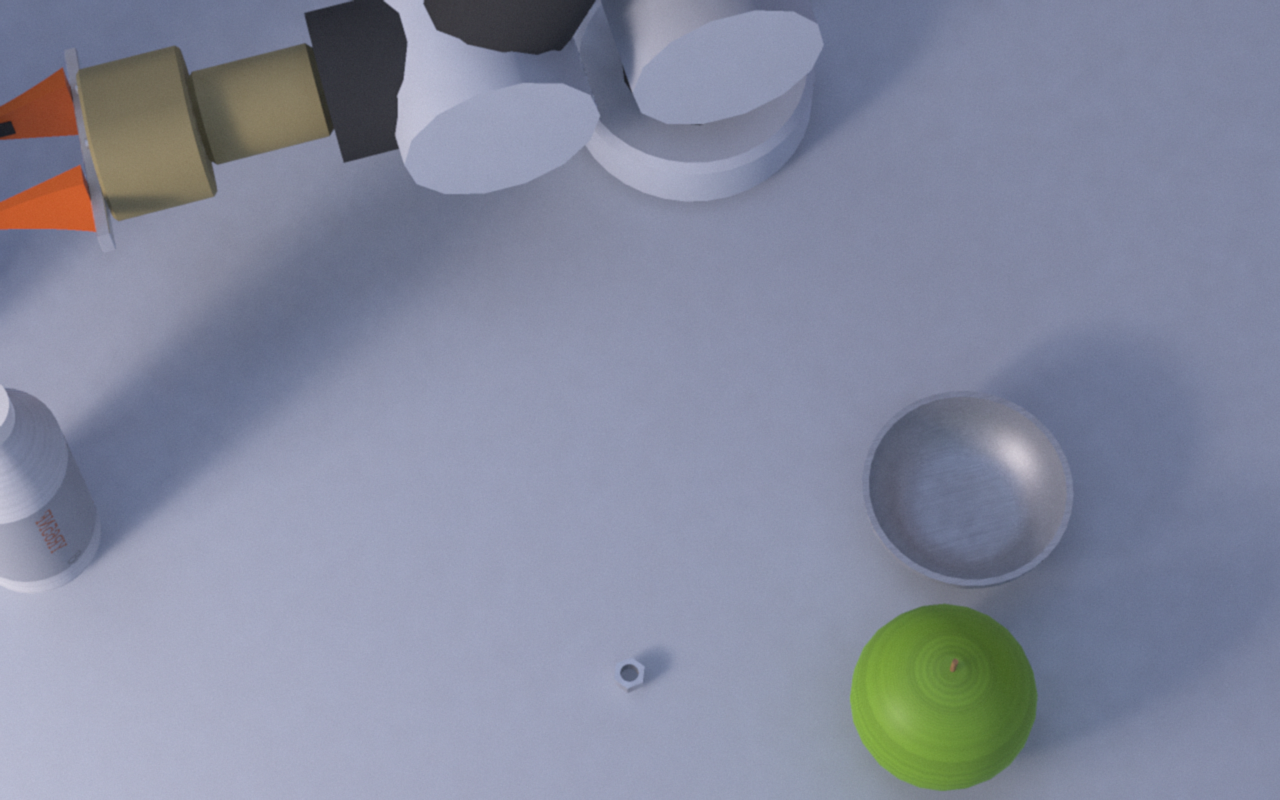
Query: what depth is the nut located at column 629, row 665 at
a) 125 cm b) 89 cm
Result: a)
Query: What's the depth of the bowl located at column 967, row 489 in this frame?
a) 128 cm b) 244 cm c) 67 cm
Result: a)
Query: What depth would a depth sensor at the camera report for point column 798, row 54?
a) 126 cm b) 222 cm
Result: a)
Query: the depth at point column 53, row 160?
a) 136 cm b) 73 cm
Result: a)
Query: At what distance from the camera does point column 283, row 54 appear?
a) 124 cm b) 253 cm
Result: a)
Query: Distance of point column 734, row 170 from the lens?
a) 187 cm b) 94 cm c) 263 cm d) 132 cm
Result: d)
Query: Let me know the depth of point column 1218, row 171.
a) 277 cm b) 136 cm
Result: b)
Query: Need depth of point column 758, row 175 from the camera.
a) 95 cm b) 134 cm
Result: b)
